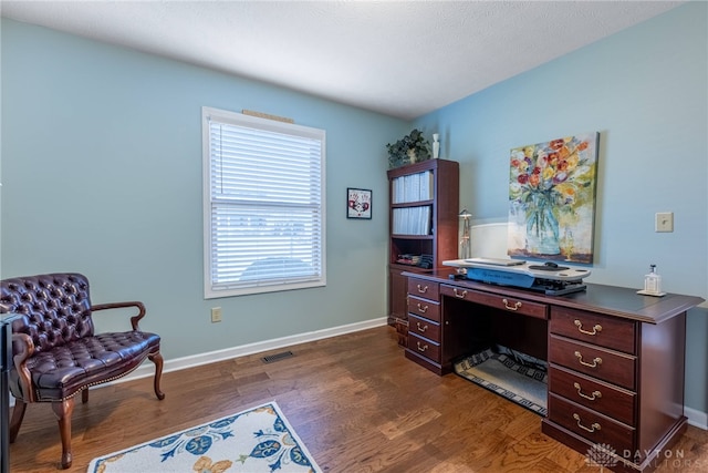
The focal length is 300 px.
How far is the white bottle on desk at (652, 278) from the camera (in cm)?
170.7
